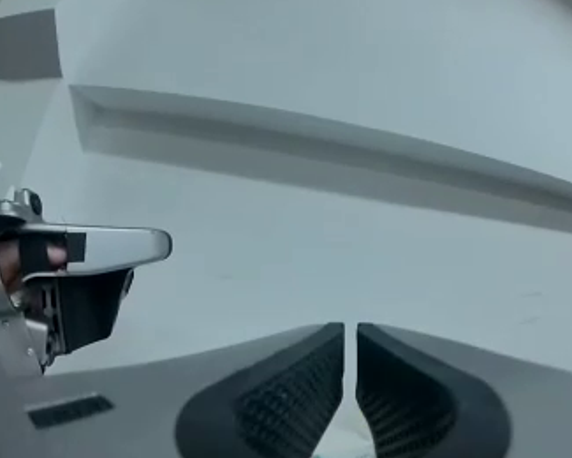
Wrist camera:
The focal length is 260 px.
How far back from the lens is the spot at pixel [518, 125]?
~61.2 cm
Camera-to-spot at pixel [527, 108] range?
~61.6 cm
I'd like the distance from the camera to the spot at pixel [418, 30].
~65.1 cm
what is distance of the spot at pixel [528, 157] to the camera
~60.2 cm
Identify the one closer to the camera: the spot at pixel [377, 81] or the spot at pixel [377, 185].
the spot at pixel [377, 81]
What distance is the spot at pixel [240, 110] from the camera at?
~67.3 cm
